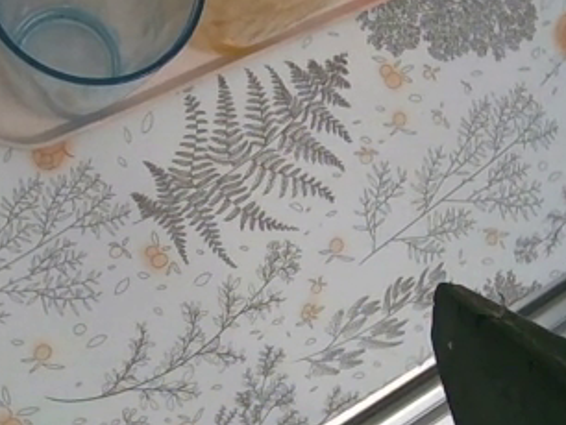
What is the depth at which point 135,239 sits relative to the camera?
1.285 ft

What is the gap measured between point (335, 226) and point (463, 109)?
0.116 metres

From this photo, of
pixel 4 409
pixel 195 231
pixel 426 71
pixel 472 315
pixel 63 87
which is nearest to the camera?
pixel 472 315

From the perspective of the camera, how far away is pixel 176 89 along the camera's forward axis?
1.320 feet

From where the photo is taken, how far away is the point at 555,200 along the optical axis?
49.3 cm

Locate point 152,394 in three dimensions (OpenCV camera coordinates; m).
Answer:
(-0.071, 0.099, 0.390)

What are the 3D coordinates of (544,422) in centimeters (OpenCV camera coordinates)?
(3.6, 2.9, 10.4)

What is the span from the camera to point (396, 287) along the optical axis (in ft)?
1.468

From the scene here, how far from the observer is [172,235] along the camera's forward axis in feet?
1.310

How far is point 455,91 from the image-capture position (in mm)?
471

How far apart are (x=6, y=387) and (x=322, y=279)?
186 mm

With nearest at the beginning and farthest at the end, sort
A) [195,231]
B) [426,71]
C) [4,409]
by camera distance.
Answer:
[4,409], [195,231], [426,71]

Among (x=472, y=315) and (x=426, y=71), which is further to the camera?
(x=426, y=71)

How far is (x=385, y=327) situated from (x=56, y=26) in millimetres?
256

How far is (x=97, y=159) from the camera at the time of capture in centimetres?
38.6

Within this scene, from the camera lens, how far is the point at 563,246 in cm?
49.3

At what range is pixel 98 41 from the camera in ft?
1.250

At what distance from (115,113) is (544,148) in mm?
281

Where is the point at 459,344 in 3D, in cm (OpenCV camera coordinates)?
(3.2, 2.4, 13.7)

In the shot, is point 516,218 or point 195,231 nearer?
point 195,231

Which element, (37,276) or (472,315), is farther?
(37,276)

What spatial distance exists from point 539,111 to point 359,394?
21.9cm
